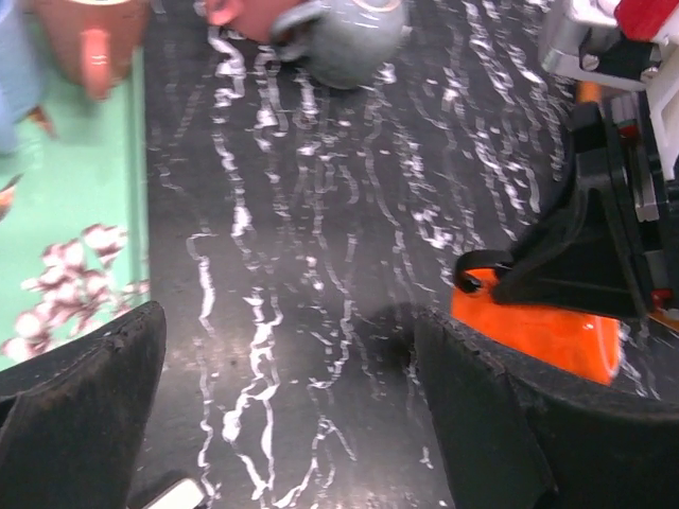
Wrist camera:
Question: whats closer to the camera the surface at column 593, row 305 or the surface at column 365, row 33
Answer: The surface at column 593, row 305

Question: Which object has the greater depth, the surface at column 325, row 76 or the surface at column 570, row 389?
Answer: The surface at column 325, row 76

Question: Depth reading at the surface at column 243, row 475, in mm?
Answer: Roughly 315 mm

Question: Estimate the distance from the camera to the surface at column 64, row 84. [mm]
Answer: Roughly 354 mm

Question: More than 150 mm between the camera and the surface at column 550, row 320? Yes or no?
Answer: Yes

